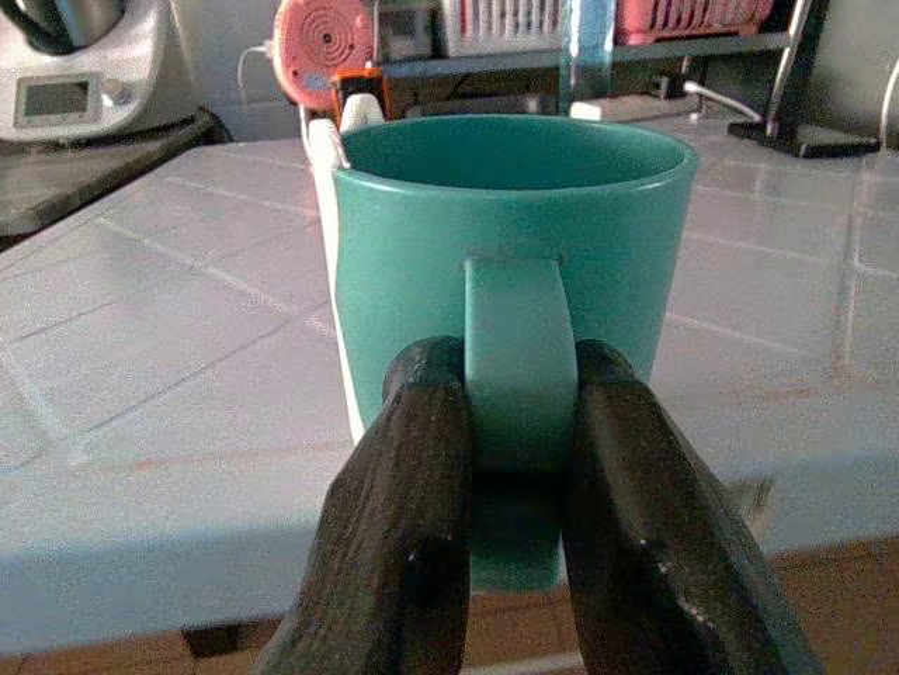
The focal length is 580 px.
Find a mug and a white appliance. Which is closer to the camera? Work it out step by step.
Mug: at (520, 235), depth ≈ 9.3 cm
White appliance: at (127, 83), depth ≈ 83.5 cm
Depths: 9.3 < 83.5
Closer to the camera: mug
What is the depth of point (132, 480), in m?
0.188
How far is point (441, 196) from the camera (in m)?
0.092
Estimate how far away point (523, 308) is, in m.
0.083
